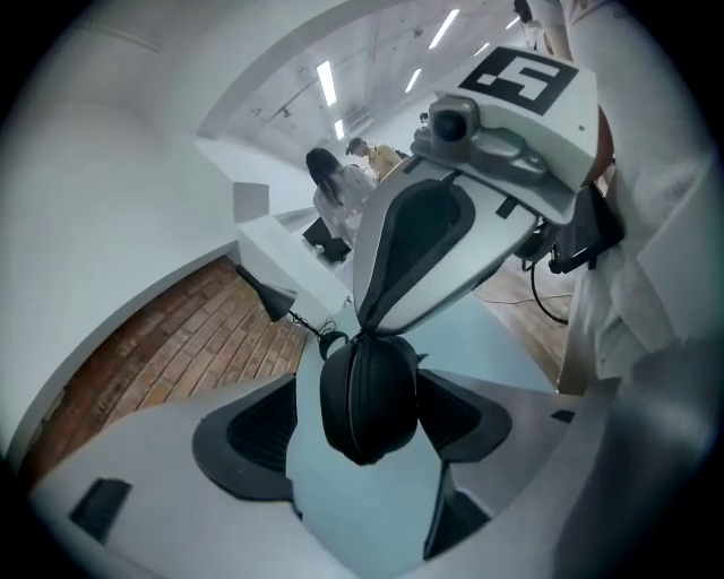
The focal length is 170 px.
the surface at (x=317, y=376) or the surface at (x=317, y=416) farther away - the surface at (x=317, y=376)
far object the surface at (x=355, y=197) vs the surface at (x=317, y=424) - the surface at (x=355, y=197)
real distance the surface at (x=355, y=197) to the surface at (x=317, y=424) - 1152 mm
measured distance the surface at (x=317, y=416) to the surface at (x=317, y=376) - 189 mm
